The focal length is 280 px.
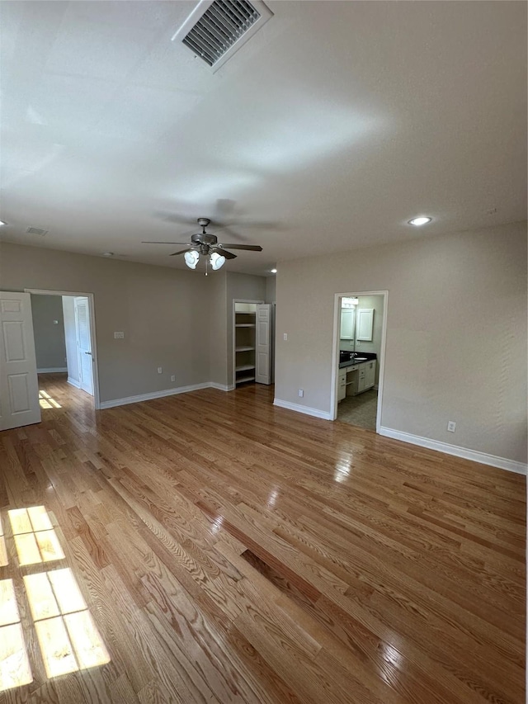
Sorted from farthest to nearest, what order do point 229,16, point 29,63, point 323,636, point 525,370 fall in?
point 525,370 → point 323,636 → point 29,63 → point 229,16

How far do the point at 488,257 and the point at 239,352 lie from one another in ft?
17.9

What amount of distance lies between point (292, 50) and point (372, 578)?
2.81 meters

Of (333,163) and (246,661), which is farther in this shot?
(333,163)

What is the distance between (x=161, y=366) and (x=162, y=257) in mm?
2227

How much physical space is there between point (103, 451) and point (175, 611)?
7.96 ft

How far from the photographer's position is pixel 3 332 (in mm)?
3963

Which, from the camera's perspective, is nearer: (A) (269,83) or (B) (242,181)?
(A) (269,83)

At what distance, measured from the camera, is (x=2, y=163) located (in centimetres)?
192

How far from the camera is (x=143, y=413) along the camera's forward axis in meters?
4.87

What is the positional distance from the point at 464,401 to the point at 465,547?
1.76 meters

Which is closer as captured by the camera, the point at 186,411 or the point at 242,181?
the point at 242,181

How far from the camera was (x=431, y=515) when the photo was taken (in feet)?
7.82

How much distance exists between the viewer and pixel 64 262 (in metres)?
4.47

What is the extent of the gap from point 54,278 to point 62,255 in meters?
0.40

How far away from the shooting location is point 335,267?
4.32m

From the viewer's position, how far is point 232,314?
6277mm

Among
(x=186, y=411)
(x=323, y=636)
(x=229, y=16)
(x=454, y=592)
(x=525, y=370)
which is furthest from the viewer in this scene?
(x=186, y=411)

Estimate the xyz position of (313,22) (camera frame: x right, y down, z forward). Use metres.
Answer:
(0.18, -1.18, 1.01)

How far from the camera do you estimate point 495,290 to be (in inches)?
120

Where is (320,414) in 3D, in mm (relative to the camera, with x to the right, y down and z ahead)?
(950, 1054, 4699)

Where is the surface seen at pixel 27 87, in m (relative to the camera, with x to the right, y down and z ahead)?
(-1.10, -1.23, 1.30)

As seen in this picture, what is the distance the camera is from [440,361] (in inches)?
135
